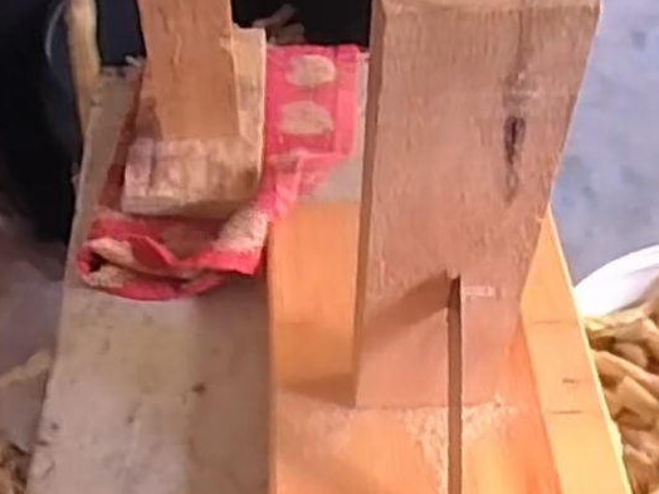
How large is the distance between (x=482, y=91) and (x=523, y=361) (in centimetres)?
17.4

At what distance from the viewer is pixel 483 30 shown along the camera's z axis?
0.822 ft

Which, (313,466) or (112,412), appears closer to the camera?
(313,466)

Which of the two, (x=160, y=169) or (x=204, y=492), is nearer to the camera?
(x=204, y=492)

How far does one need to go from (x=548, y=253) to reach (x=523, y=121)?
0.173 meters

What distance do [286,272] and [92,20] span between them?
0.276 metres

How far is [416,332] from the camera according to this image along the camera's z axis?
1.145 feet

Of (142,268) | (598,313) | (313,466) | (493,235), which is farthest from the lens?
(598,313)

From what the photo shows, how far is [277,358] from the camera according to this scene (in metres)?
0.408

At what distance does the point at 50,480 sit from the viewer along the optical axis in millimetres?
390

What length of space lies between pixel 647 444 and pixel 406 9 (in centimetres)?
39.5

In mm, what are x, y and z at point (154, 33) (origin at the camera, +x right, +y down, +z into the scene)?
(-86, -104, 448)

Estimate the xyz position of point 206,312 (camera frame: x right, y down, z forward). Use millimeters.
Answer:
(-61, 32, 454)

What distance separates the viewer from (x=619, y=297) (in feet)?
2.087

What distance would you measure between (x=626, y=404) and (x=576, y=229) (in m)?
0.546

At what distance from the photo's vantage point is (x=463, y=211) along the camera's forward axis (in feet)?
0.991

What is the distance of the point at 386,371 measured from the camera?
0.365 m

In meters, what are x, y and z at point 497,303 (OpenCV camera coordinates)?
(0.060, 0.021, 0.339)

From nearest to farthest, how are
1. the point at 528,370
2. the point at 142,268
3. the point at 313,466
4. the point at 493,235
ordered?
the point at 493,235 < the point at 313,466 < the point at 528,370 < the point at 142,268

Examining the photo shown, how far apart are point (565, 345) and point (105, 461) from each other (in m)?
0.209

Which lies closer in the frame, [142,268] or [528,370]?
[528,370]

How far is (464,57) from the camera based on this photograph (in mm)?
257

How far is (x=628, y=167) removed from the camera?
1196mm
